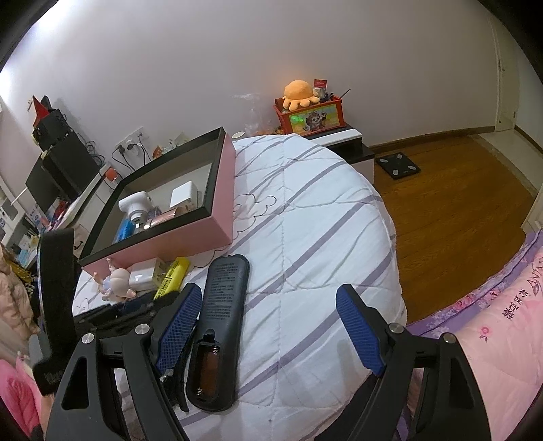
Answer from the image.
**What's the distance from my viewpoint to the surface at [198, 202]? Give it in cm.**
It's roughly 31.1 centimetres from the lens.

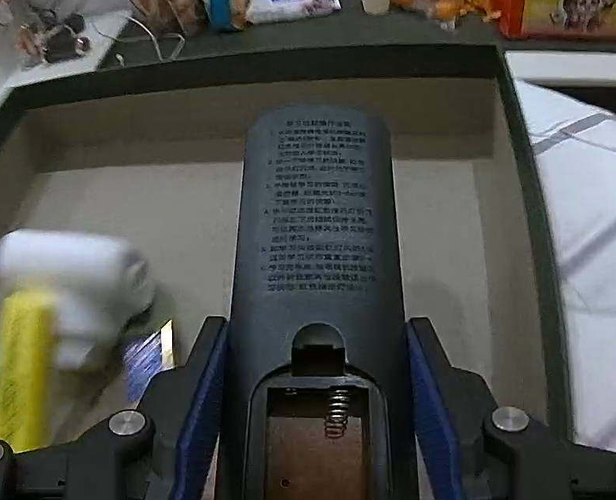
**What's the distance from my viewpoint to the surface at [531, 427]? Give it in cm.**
It's roughly 7.5 centimetres from the lens.

